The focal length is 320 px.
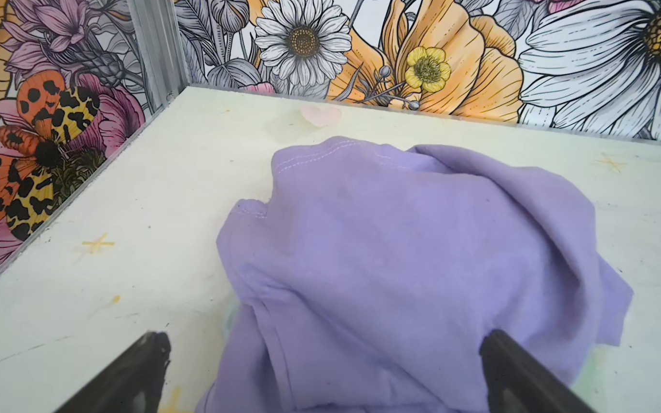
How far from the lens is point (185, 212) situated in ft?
0.910

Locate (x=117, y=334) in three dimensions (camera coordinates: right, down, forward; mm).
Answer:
(-132, 73, 209)

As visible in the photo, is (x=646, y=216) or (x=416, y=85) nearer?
(x=646, y=216)

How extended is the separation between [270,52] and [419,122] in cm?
21.9

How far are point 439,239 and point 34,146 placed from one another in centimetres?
35.4

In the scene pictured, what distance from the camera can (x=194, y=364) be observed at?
201 millimetres

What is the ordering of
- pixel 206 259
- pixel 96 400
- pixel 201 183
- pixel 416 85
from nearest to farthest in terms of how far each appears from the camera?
pixel 96 400 → pixel 206 259 → pixel 201 183 → pixel 416 85

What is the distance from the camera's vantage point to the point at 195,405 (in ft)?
0.619

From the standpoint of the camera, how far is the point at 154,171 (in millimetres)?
309

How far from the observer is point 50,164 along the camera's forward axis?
1.017 ft

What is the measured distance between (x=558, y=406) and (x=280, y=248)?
12.7 centimetres

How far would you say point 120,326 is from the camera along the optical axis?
21.2 centimetres

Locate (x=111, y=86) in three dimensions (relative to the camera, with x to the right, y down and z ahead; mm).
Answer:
(-258, -132, 366)

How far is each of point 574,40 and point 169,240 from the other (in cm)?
47.7

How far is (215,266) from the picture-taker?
0.245m

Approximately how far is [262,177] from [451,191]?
192 millimetres

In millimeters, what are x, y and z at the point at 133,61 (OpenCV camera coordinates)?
(-251, -174, 394)

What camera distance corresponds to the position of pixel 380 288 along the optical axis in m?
0.160

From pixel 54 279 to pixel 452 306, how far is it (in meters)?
0.258

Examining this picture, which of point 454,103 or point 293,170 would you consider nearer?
point 293,170

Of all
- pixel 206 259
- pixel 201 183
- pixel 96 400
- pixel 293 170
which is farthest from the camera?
pixel 201 183

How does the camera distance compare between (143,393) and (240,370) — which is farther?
(240,370)

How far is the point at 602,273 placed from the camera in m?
0.202
